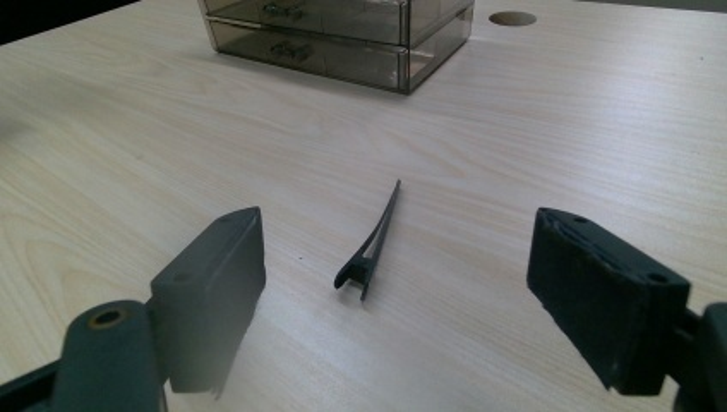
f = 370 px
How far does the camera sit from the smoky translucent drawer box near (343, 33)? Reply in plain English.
The camera is 29.0 cm from the smoky translucent drawer box near (343, 33).
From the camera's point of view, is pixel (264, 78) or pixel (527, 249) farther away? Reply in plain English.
Pixel (264, 78) is deeper.
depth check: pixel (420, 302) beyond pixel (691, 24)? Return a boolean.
False
